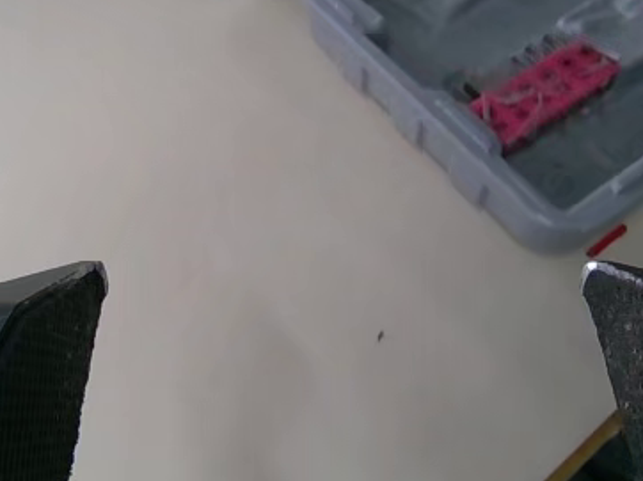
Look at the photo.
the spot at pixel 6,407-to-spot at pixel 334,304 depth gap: 12.0 cm
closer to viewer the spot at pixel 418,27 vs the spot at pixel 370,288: the spot at pixel 370,288
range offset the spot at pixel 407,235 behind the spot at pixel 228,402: 2.7 cm
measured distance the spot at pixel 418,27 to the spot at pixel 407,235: 7.1 cm
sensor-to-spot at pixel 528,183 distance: 18.0 cm
